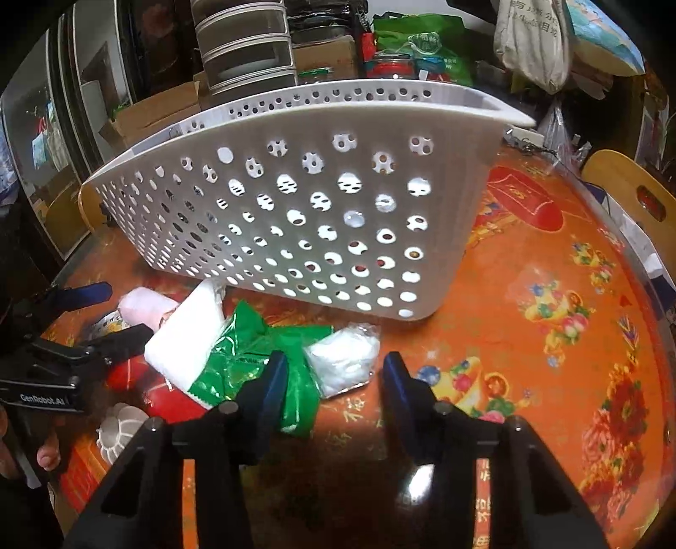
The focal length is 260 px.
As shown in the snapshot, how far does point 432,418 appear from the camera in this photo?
74 millimetres

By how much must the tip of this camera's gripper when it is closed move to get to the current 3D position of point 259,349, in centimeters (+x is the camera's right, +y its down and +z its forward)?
(-4.2, -0.4, 0.6)

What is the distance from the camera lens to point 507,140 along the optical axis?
0.38 meters

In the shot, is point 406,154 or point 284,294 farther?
point 284,294

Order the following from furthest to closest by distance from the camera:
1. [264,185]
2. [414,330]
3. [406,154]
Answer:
[414,330]
[264,185]
[406,154]

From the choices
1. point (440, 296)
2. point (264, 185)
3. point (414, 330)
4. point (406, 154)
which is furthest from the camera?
point (414, 330)

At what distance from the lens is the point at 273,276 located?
5.68 inches

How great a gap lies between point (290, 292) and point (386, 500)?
5.04 inches

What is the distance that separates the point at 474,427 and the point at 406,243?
7.1cm

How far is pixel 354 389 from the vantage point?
13.4cm

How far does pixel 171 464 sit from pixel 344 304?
11.8 centimetres

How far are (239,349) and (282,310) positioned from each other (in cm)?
5.0

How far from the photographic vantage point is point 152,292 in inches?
6.63

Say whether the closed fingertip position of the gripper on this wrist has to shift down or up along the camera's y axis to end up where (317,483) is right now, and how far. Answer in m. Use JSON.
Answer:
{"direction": "down", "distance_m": 0.058}

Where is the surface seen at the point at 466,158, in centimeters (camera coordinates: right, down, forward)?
(4.0, -4.0, 6.4)

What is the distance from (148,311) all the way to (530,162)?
0.59 m

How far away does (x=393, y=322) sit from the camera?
15.9cm

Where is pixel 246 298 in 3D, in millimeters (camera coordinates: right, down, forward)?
(-67, 6, 187)

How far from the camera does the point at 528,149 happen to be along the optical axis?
36.5 centimetres

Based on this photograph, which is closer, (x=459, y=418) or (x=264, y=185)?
(x=459, y=418)

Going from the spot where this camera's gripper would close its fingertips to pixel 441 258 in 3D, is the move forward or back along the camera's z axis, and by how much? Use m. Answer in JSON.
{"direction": "back", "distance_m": 0.026}

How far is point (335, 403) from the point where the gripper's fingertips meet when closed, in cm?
2.4

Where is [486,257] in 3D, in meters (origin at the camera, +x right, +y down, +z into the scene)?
(0.125, -0.027, 0.186)

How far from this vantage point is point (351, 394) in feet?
0.43

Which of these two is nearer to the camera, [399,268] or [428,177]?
[428,177]

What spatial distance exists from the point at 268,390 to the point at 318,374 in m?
0.03

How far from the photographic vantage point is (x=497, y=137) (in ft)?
0.18
